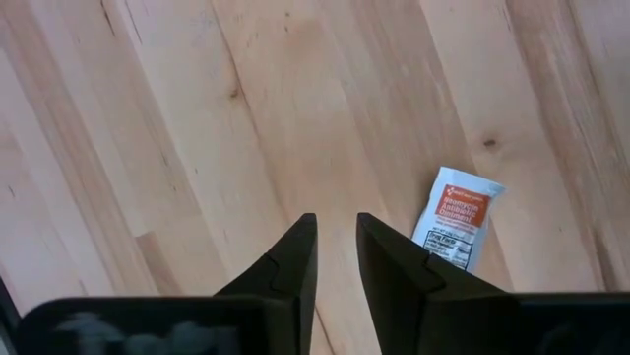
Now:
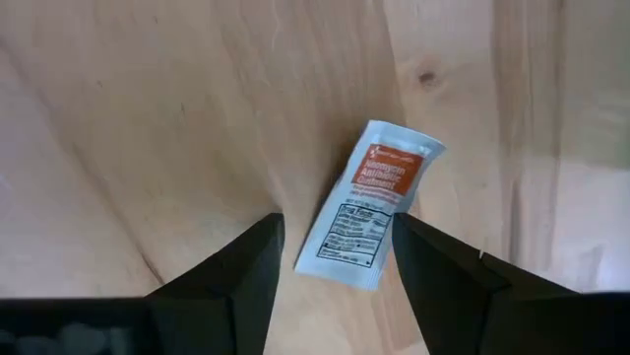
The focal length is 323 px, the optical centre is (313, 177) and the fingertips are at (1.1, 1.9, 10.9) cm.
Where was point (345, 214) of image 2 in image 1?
[433, 240]
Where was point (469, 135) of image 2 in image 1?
[535, 186]
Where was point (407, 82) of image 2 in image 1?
[474, 146]
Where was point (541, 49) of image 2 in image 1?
[589, 123]
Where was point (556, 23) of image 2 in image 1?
[597, 104]
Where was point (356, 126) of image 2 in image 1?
[436, 171]
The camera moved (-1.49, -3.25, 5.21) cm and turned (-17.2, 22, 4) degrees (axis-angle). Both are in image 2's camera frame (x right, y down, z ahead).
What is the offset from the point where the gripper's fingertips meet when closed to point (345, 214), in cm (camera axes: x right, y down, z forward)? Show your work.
In image 1: (433, 240)
Lens distortion: small
Corrected for the turn = (433, 240) rotated by (17.2, -22, -4) degrees = (303, 136)
Parallax in y = 136 − 214 = -78 px
Pixels from centre = 136 − 177 = -41 px
Depth = (focal length × move down − pixels from centre × move ahead) ÷ parallax = (323 × (-3.25) − (-41) × 5.21) ÷ (-78) = (-1049.75 − (-213.61)) ÷ (-78) = -836.14 ÷ (-78) = 10.7 cm
Right of the camera = (x − centre x) × depth ÷ focal length = (345 − 313) × 10.7 ÷ 323 = 1.1 cm
Down from the camera = (y − centre y) × depth ÷ focal length = (214 − 177) × 10.7 ÷ 323 = 1.2 cm
From the fingertips = (right, down, depth) − fingertips = (1.1, 1.2, 10.7) − (1.1, 1.9, 10.9) = (0.0, -0.7, -0.2) cm
Would closing now pinch that exact spot? yes
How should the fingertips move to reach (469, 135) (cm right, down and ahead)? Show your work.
In image 1: (535, 186)
Lens distortion: small
Corrected for the turn = (535, 186) rotated by (17.2, -22, -4) degrees = (386, 82)
Parallax in x = 386 − 469 = -83 px
Pixels from centre = 386 − 313 = 73 px
Depth = (focal length × move right − pixels from centre × move ahead) ÷ parallax = (323 × (-1.49) − 73 × 5.21) ÷ (-83) = (-481.27 − 380.33) ÷ (-83) = -861.6 ÷ (-83) = 10.4 cm
Right of the camera = (x − centre x) × depth ÷ focal length = (469 − 313) × 10.4 ÷ 323 = 5.0 cm
Down from the camera = (y − centre y) × depth ÷ focal length = (135 − 177) × 10.4 ÷ 323 = -1.4 cm
From the fingertips = (right, down, depth) − fingertips = (5.0, -1.4, 10.4) − (1.1, 1.9, 10.9) = (3.9, -3.3, -0.5) cm
Would closing now pinch that exact spot? no
